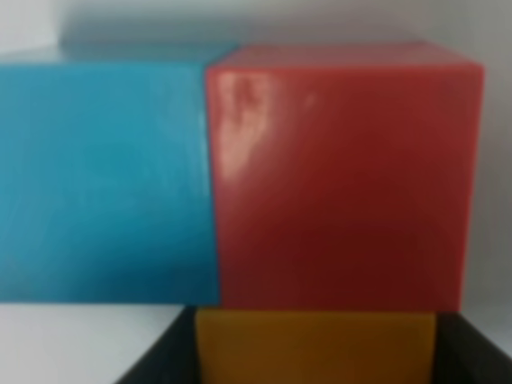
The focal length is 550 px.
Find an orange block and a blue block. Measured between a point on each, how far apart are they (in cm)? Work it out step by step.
Orange block: at (315, 353), depth ≈ 9.8 cm
Blue block: at (104, 182), depth ≈ 9.1 cm
Difference across the image ≈ 4.7 cm
Depth difference = 9.8 − 9.1 = 0.7 cm
Total distance = √(difference across the image² + depth difference²) = √(4.7² + 0.7²) = 4.8 cm
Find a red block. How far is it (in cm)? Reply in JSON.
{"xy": [342, 177], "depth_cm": 8.7}
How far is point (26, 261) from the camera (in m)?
0.10
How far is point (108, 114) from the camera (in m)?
0.09
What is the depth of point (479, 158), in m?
0.12
